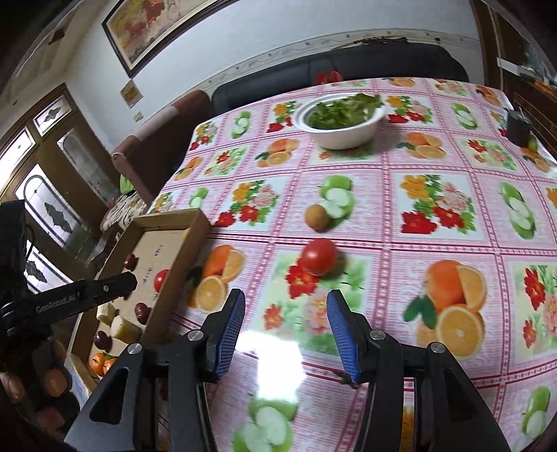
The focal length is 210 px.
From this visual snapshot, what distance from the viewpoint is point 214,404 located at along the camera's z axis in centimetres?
14.3

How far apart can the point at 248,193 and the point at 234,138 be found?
0.220 metres

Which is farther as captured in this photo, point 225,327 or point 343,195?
point 343,195

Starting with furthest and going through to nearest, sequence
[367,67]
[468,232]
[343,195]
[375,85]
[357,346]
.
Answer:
1. [367,67]
2. [375,85]
3. [343,195]
4. [468,232]
5. [357,346]

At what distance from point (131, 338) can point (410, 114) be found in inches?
22.17

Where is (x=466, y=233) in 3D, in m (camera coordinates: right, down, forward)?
(0.182, -0.006, 0.156)

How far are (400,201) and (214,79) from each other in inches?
75.56

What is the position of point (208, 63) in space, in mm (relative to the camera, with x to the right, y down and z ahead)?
(-645, -1489, 1263)

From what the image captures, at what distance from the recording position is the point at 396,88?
12.66 inches

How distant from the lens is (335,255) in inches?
7.14

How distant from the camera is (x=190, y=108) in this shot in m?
1.349

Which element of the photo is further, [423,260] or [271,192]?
[271,192]

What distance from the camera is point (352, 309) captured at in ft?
0.539

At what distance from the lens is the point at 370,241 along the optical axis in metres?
0.197

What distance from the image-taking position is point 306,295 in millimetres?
187

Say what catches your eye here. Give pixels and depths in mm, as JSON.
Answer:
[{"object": "loose red tomato", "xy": [319, 256], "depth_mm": 178}, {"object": "brown cardboard tray", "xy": [195, 228], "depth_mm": 260}]

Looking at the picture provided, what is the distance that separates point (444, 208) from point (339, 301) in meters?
0.177

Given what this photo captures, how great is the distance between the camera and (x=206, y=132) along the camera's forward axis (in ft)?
1.627
